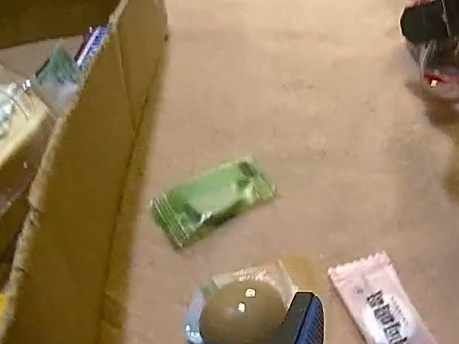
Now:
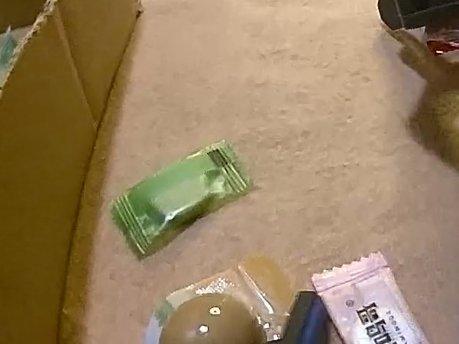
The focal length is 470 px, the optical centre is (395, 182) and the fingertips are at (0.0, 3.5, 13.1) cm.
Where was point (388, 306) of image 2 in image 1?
[391, 294]
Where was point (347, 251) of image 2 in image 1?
[357, 250]
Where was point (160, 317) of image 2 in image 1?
[206, 294]
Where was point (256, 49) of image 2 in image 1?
[276, 77]
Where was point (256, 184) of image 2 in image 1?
[280, 193]
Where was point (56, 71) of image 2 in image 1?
[112, 82]
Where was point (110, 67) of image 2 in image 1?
[145, 85]
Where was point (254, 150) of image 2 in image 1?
[277, 164]
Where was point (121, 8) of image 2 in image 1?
[154, 31]
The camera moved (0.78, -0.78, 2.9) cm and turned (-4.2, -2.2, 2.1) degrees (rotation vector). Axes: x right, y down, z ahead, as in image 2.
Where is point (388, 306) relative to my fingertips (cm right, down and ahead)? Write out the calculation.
Match in image 1: (391, 294)
Lens distortion: small
Corrected for the turn = (391, 294) rotated by (4.2, 2.2, -2.1) degrees = (412, 258)
Shift in y = 258 − 306 = -48 px
Pixels from centre = 258 − 182 = 76 px
Depth = (focal length × move down − pixels from centre × move ahead) / shift = (470 × (-0.78) − 76 × 2.9) / (-48) = (-366.6 − 220.4) / (-48) = -587 / (-48) = 12.2 cm
Right of the camera = (x − centre x) × depth / focal length = (388 − 395) × 12.2 / 470 = -0.2 cm
Down from the camera = (y − centre y) × depth / focal length = (306 − 182) × 12.2 / 470 = 3.2 cm
Offset = (right, down, depth) − fingertips = (-0.2, 3.2, 12.2) − (0.0, 3.5, 13.1) = (-0.2, -0.3, -0.9) cm
Between the fingers? yes
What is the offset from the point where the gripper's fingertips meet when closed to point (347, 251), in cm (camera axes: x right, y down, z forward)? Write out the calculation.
Match in image 1: (357, 250)
Lens distortion: small
Corrected for the turn = (357, 250) rotated by (4.2, 2.2, -2.1) degrees = (377, 216)
Shift in y = 216 − 251 = -35 px
Pixels from centre = 216 − 182 = 34 px
Depth = (focal length × move down − pixels from centre × move ahead) / shift = (470 × (-0.78) − 34 × 2.9) / (-35) = (-366.6 − 98.6) / (-35) = -465.2 / (-35) = 13.3 cm
Right of the camera = (x − centre x) × depth / focal length = (347 − 395) × 13.3 / 470 = -1.4 cm
Down from the camera = (y − centre y) × depth / focal length = (251 − 182) × 13.3 / 470 = 2.0 cm
Offset = (right, down, depth) − fingertips = (-1.4, 2.0, 13.3) − (0.0, 3.5, 13.1) = (-1.4, -1.5, 0.2) cm
Between the fingers? maybe
